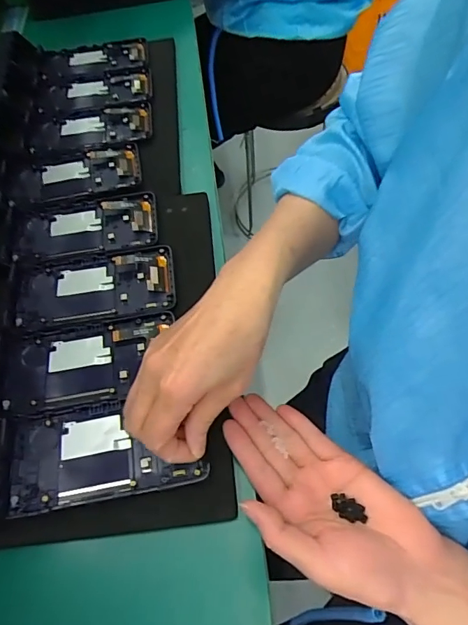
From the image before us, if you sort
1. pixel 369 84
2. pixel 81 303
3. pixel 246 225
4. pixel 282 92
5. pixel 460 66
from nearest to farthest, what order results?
pixel 460 66 → pixel 369 84 → pixel 81 303 → pixel 282 92 → pixel 246 225

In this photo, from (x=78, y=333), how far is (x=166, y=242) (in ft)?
0.426

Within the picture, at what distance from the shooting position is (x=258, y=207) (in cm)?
151.6

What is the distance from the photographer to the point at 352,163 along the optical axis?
393 mm

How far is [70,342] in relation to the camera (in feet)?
1.365

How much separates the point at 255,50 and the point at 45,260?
0.636m

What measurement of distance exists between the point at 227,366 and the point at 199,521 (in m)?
0.133

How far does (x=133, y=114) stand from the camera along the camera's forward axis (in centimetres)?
57.2

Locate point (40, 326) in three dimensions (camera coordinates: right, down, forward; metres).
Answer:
(-0.183, 0.013, 0.421)

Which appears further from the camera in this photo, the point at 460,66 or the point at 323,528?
the point at 323,528

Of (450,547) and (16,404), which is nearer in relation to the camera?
(450,547)

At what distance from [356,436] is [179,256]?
263 mm

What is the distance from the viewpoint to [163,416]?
1.001 feet

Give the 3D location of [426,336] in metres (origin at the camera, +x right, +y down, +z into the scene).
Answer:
(0.122, 0.015, 0.283)

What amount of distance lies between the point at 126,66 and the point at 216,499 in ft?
1.898

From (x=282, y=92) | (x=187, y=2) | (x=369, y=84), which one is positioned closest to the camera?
(x=369, y=84)

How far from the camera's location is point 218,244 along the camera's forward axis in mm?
492

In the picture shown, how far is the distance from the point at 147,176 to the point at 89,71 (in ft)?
0.757

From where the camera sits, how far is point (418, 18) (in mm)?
327

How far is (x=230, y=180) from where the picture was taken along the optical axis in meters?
1.425

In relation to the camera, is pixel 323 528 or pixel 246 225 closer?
pixel 323 528

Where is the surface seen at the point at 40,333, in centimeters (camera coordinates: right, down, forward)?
(-18.1, 1.9, 41.8)

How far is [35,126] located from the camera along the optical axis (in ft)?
1.812
